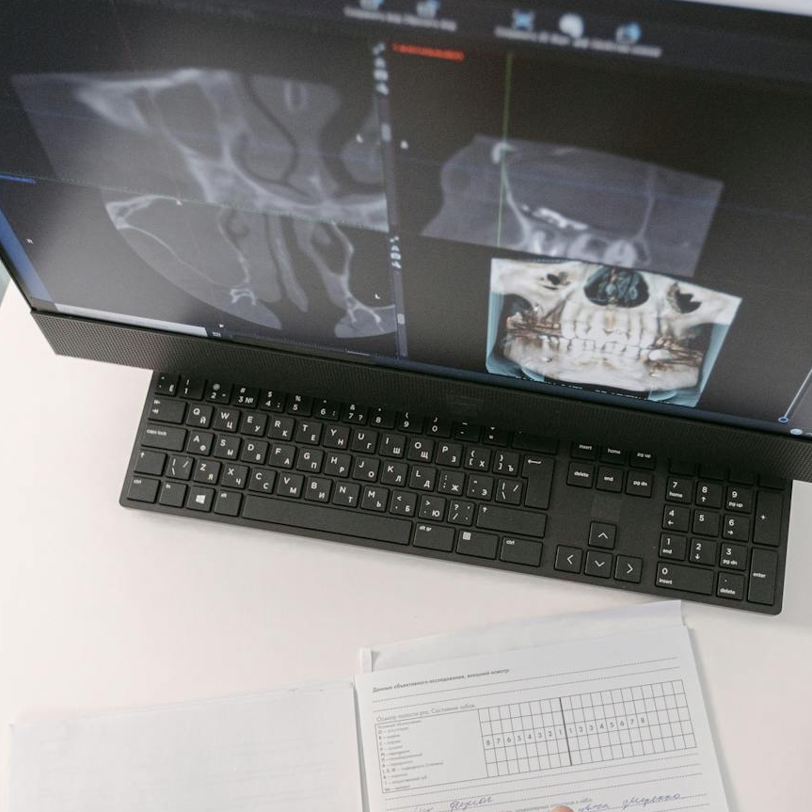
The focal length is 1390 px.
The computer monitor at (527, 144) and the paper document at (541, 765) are 39.0 cm apart.
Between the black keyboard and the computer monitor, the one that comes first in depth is the computer monitor.
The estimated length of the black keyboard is 39.8 cm.
